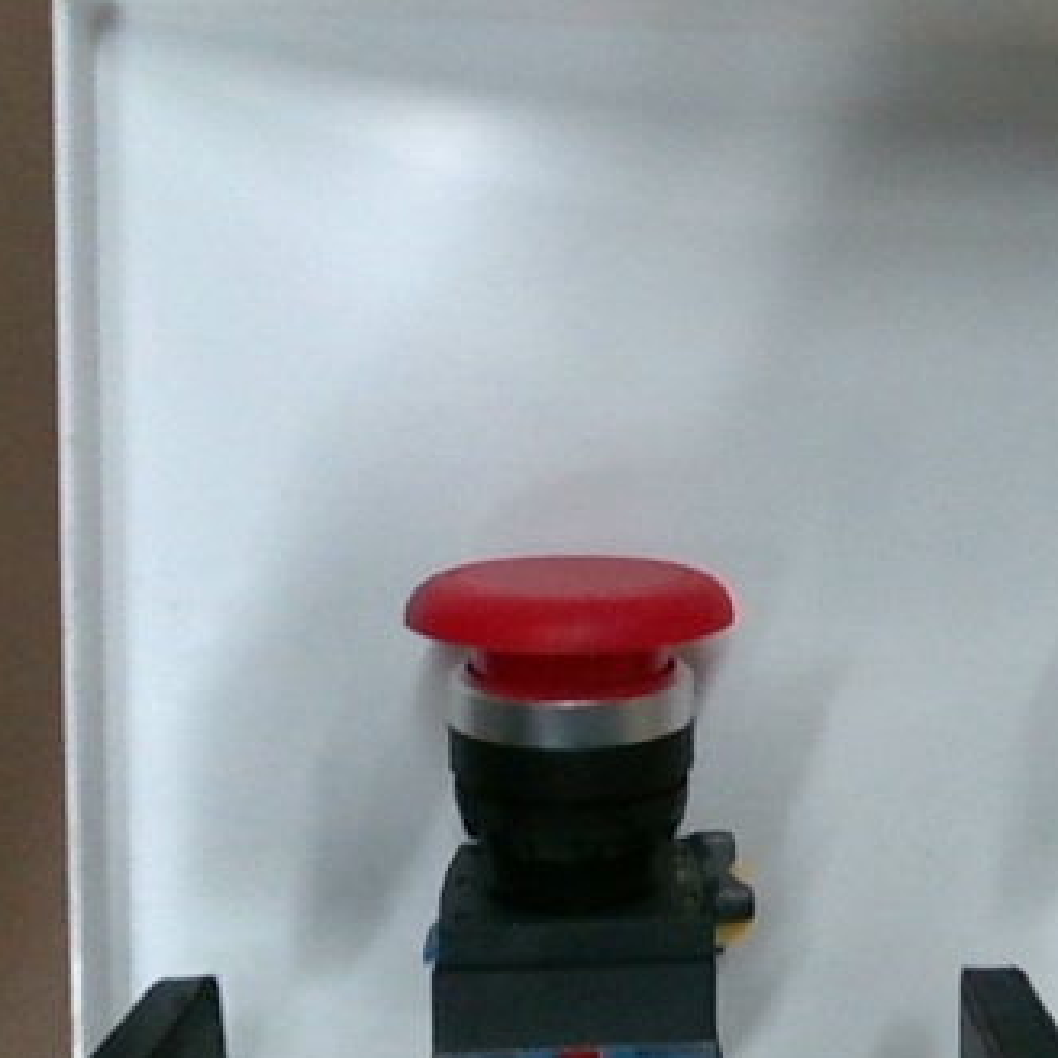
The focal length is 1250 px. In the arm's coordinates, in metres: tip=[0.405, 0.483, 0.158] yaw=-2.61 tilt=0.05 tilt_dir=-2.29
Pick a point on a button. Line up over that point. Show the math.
Button: pixel (562, 824)
Going straight down, the gripper lands at: (592, 994)
Error right in the picture ≈ -0.002 m
Error up in the picture ≈ 0.029 m
Picture right, in the arm's axes = (cos(yaw), sin(yaw)) = (cos(-2.61), sin(-2.61)) = (-0.862, -0.507)
Picture up, in the arm's axes = (-sin(yaw), cos(yaw)) = (0.507, -0.862)
Move = error right × picture right + error up × picture up = -0.002 × (-0.862, -0.507) + 0.029 × (0.507, -0.862) = (0.016, -0.024) m
Goal = tip + move = (0.405, 0.483) + (0.016, -0.024) = (0.421, 0.459) m
Distance to move = √(0.016² + (-0.024)²) = 0.029 m
Lined up before the move (within 0.02 m)? 0.029 ≥ 0.02, so no
